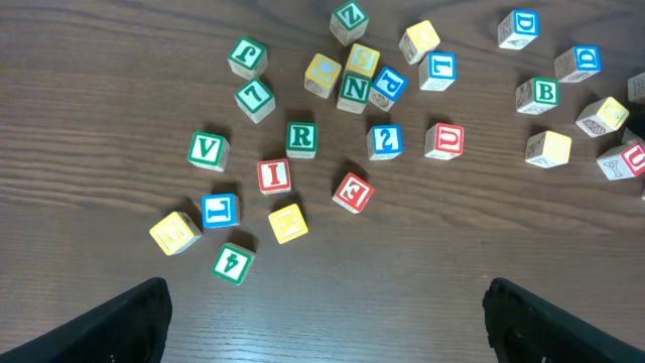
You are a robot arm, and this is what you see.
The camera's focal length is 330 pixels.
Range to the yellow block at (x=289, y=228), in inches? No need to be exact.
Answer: 12 in
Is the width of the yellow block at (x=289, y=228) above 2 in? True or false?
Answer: false
